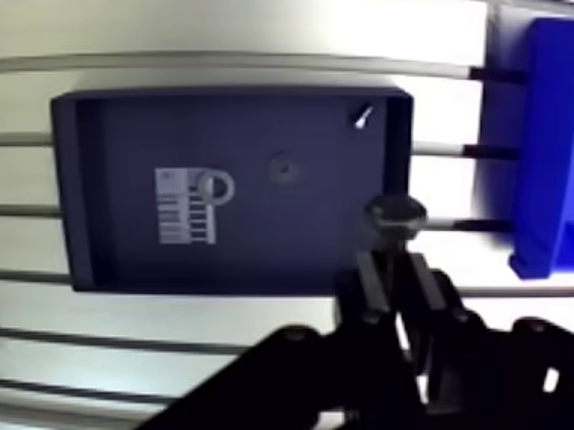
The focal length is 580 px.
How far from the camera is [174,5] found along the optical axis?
325mm

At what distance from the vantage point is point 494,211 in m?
0.369

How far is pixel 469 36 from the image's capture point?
33.0cm

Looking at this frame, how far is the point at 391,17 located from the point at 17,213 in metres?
0.279

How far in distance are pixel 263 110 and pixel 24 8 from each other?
0.167 m

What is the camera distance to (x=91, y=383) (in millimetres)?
416

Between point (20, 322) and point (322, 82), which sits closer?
point (322, 82)

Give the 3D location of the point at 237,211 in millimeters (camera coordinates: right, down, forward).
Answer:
(-31, -2, 362)

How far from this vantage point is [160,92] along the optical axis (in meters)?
0.317

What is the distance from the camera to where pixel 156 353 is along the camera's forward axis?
40.6 centimetres

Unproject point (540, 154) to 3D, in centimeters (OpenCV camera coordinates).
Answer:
(15.1, -3.6, 32.2)

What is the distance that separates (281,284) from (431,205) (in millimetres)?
110

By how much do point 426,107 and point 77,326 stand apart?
0.935 feet

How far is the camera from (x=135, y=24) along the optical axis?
0.328 m

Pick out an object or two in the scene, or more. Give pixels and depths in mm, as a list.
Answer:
- white barcode label (188, 205): 361 mm
- small light screw (363, 116): 336 mm

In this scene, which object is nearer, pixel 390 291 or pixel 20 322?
pixel 390 291

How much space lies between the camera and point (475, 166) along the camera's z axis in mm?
359

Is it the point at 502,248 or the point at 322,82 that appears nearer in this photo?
the point at 322,82
